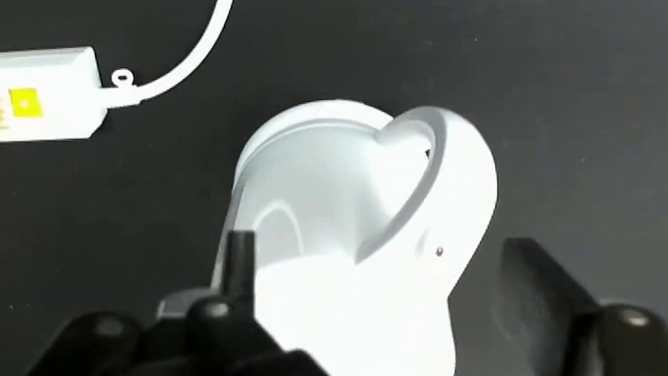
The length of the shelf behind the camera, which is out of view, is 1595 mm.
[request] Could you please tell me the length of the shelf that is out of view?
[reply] 1595 mm
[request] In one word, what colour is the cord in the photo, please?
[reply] White
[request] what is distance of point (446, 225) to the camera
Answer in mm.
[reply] 292mm.
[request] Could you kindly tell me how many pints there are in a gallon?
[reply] 8 pints
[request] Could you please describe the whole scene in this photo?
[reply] A large, smooth white object with a rounded loop-shaped part lies on a dark surface. At the upper left is part of a white box-like item with a yellow patch and a white cord coming out of it. Dark, blurry gripper parts are visible along the bottom of the view.
